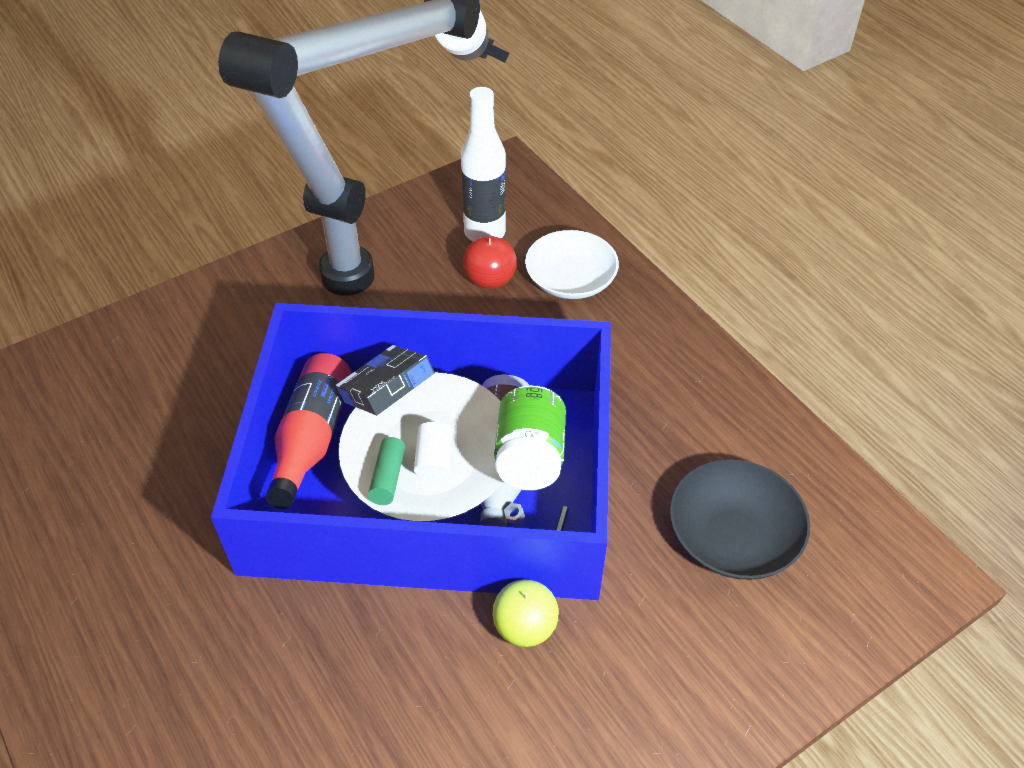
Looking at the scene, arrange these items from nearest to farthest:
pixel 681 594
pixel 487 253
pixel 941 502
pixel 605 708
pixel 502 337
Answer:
pixel 605 708, pixel 681 594, pixel 502 337, pixel 487 253, pixel 941 502

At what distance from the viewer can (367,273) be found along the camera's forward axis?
1.393 metres

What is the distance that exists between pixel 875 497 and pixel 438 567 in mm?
518

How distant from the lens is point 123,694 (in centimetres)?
105.0

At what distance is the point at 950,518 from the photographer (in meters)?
2.036

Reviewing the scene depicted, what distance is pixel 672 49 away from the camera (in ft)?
10.043

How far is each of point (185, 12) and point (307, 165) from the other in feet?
7.543

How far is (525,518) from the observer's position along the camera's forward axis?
3.872 ft

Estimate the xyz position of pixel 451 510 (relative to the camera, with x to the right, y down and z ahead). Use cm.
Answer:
(-6.5, 13.6, 110.6)

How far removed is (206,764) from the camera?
3.301ft

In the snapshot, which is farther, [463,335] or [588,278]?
[588,278]

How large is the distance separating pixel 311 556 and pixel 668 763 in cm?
41.9

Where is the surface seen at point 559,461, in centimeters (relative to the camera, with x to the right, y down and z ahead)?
(4.9, 8.0, 107.1)

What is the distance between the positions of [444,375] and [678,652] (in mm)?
407

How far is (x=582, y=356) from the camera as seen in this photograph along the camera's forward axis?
1.249 m

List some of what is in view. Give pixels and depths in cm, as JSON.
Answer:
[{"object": "bowl", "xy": [571, 264], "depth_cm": 144.1}]

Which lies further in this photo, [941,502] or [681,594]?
[941,502]

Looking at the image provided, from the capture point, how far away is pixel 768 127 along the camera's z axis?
9.269 ft
